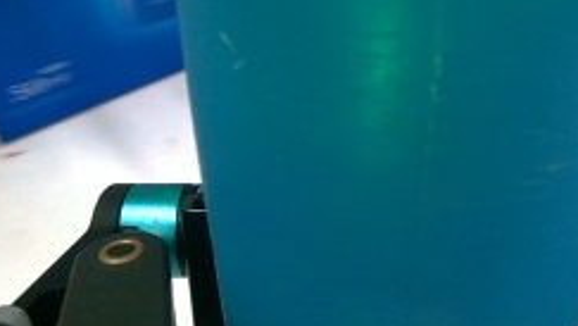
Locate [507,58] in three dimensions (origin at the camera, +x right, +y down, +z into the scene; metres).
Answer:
(0.019, -0.009, 0.042)

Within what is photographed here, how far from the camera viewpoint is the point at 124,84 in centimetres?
35.7

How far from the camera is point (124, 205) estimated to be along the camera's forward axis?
0.087 metres

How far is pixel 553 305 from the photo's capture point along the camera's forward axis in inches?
2.39

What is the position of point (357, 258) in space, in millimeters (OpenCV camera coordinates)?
(7, 10, 55)

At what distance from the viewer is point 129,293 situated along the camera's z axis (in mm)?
64

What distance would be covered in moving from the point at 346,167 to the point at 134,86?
337 mm

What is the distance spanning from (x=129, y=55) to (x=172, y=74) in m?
0.039

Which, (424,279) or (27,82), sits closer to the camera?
(424,279)

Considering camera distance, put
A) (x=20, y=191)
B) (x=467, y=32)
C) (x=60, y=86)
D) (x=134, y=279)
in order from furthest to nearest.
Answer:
(x=60, y=86)
(x=20, y=191)
(x=134, y=279)
(x=467, y=32)

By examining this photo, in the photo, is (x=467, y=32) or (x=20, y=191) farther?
(x=20, y=191)

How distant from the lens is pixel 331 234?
0.179ft

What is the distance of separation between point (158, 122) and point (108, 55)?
0.177 ft

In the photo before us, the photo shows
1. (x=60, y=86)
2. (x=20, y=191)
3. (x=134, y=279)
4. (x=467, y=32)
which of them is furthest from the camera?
(x=60, y=86)

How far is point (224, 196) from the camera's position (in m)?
0.061

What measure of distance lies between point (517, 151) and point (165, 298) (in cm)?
4.3

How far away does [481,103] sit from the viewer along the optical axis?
45 mm

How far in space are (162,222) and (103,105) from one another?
293 millimetres

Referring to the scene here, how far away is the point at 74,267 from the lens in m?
0.069

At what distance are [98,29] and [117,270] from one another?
290mm

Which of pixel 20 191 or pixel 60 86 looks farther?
pixel 60 86

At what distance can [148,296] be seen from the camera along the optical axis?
0.208ft

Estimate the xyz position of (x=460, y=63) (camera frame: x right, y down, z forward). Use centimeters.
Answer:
(1.5, -0.9, 4.3)
